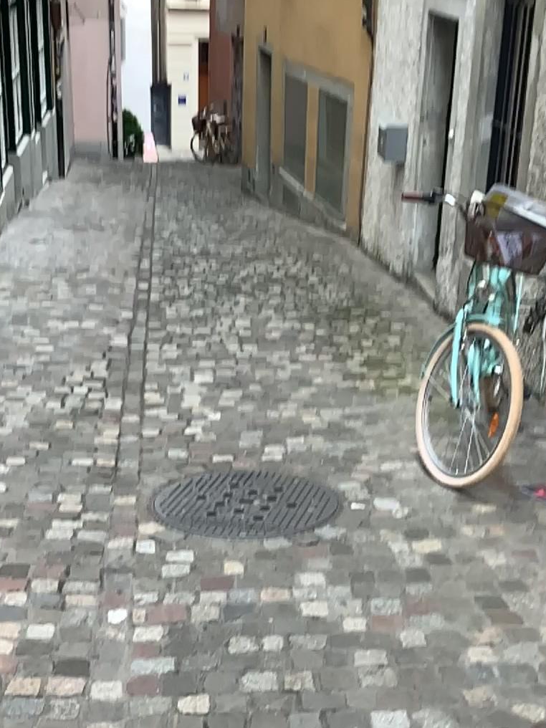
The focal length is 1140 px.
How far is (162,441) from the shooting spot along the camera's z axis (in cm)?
471

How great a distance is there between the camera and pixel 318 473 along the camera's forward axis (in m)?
4.43

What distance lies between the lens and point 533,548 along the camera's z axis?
12.4ft

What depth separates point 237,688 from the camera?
9.70ft

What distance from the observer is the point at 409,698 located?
9.57 feet

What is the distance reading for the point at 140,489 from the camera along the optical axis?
4.25 metres

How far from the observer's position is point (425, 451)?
445 cm

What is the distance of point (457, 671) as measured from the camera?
304 cm

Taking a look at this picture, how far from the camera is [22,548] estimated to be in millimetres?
3700
